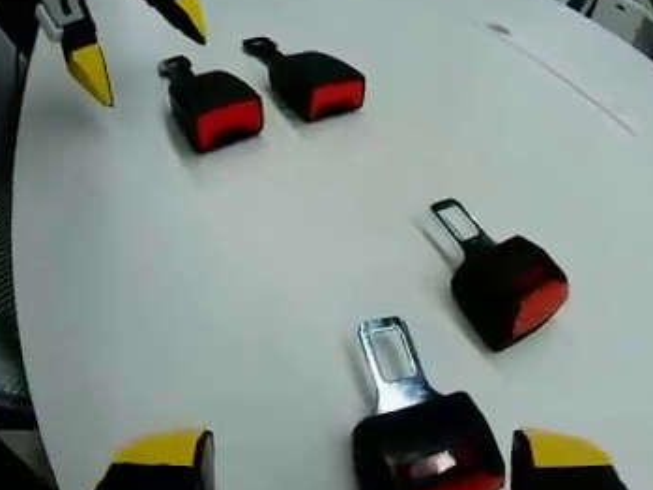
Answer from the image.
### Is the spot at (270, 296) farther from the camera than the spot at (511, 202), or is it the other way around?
spot at (511, 202)

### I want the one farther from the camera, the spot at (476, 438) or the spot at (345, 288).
spot at (345, 288)

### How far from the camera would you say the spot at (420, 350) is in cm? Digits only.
17.3

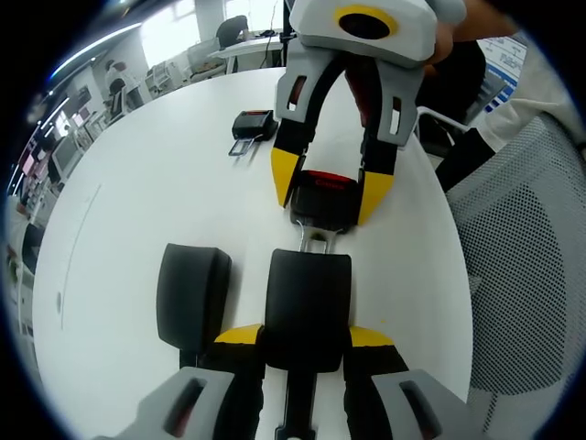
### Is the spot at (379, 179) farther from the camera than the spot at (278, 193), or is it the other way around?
spot at (278, 193)

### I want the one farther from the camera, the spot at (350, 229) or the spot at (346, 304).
spot at (350, 229)

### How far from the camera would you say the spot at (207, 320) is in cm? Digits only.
10.2

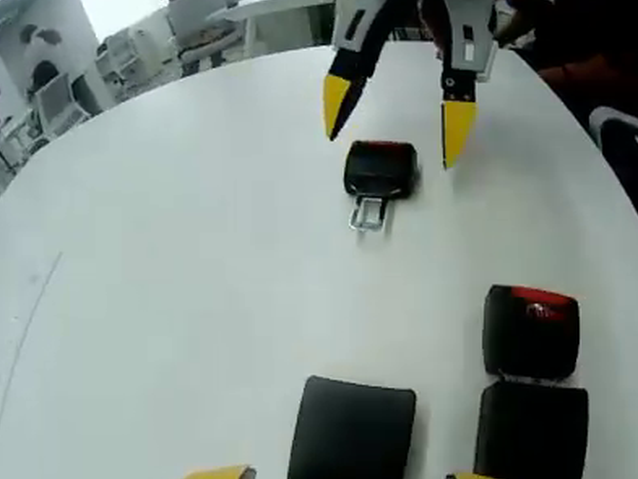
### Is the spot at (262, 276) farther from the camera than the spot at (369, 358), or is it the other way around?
spot at (262, 276)

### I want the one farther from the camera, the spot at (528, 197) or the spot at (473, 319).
spot at (528, 197)

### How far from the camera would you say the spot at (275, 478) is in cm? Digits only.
14.2

